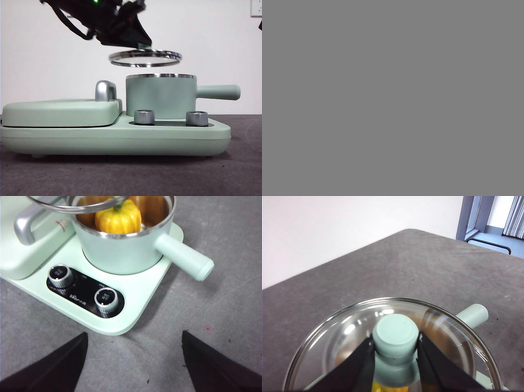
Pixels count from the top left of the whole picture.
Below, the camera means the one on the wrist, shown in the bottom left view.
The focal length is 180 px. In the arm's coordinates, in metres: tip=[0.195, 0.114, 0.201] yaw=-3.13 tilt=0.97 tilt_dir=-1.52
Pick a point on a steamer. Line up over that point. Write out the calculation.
Steamer: at (123, 241)
Where the gripper would land: (141, 382)
Gap right in the image ≈ -0.018 m
Gap up in the image ≈ 0.146 m
Image right, in the arm's axes = (cos(yaw), sin(yaw)) = (cos(-3.13), sin(-3.13)) = (-1.000, -0.012)
Image up, in the arm's axes = (-sin(yaw), cos(yaw)) = (0.012, -1.000)
Move = gap right × image right + gap up × image up = -0.018 × (-1.000, -0.012) + 0.146 × (0.012, -1.000) = (0.020, -0.146) m
Target = tip + move = (0.195, 0.114) + (0.020, -0.146) = (0.215, -0.032) m
Length of the move = √(0.020² + (-0.146)²) = 0.147 m
Lined up before the move (within 0.02 m)? 0.147 ≥ 0.02, so no
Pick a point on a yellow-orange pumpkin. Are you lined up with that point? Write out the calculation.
Yellow-orange pumpkin: at (118, 217)
Where the gripper would land: (141, 382)
Gap right in the image ≈ -0.031 m
Gap up in the image ≈ 0.228 m
Image right, in the arm's axes = (cos(yaw), sin(yaw)) = (cos(-3.13), sin(-3.13)) = (-1.000, -0.012)
Image up, in the arm's axes = (-sin(yaw), cos(yaw)) = (0.012, -1.000)
Move = gap right × image right + gap up × image up = -0.031 × (-1.000, -0.012) + 0.228 × (0.012, -1.000) = (0.034, -0.228) m
Target = tip + move = (0.195, 0.114) + (0.034, -0.228) = (0.229, -0.114) m
Length of the move = √(0.034² + (-0.228)²) = 0.231 m
Lined up (within 0.02 m)? 0.231 ≥ 0.02, so no
